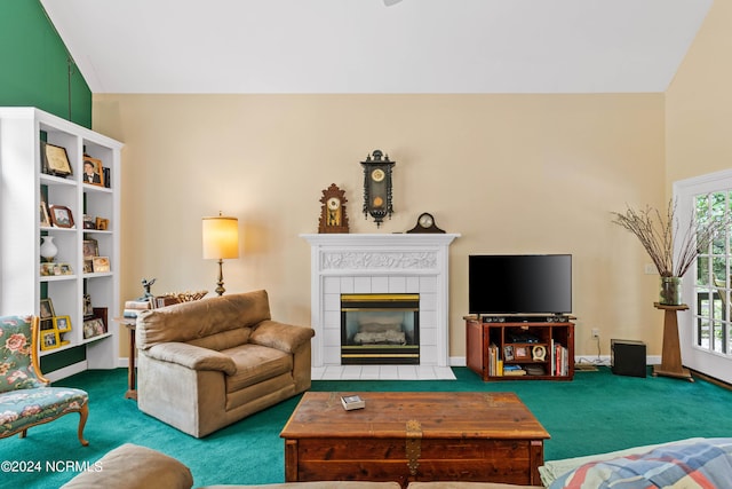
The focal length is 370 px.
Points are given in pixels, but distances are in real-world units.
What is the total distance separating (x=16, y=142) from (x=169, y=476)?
3370 mm

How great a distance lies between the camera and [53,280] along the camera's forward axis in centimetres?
326

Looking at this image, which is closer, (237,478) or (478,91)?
(237,478)

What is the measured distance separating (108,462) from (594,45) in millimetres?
4827

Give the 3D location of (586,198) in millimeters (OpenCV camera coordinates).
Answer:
(2428, -505, 4125)

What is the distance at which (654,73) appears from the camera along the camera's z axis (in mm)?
3971

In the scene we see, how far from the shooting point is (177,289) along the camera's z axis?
165 inches

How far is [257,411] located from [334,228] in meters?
1.94

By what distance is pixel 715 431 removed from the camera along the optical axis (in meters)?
2.69

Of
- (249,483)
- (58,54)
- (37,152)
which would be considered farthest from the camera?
(58,54)

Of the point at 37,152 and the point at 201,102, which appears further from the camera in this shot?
the point at 201,102

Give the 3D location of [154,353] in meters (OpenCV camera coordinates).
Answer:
(-1.56, 0.80, 2.77)

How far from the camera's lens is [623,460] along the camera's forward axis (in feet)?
3.11

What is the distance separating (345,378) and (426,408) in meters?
1.71

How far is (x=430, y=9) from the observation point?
3.47m

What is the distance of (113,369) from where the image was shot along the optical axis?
4.02m

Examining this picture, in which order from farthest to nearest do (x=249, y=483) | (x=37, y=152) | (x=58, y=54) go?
(x=58, y=54) → (x=37, y=152) → (x=249, y=483)

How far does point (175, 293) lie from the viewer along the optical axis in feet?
13.2

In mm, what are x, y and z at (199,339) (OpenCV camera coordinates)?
(-1402, 800, 3150)

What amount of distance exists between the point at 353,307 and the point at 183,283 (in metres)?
1.92

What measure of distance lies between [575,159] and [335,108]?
271cm

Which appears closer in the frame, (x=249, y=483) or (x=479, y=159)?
(x=249, y=483)

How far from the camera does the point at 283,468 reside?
2234mm
